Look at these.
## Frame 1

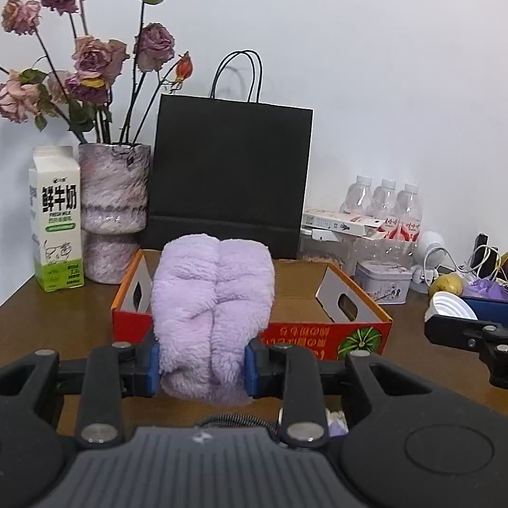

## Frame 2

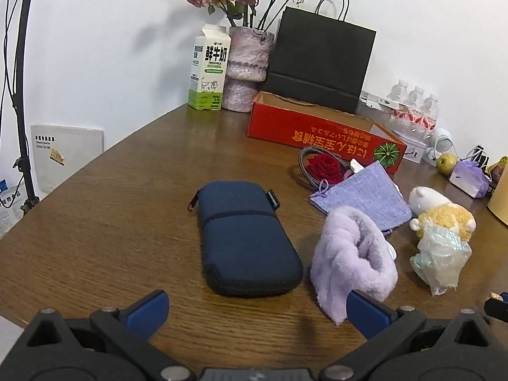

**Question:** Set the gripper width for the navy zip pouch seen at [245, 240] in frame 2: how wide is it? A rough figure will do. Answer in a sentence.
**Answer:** I'd estimate 7 centimetres.

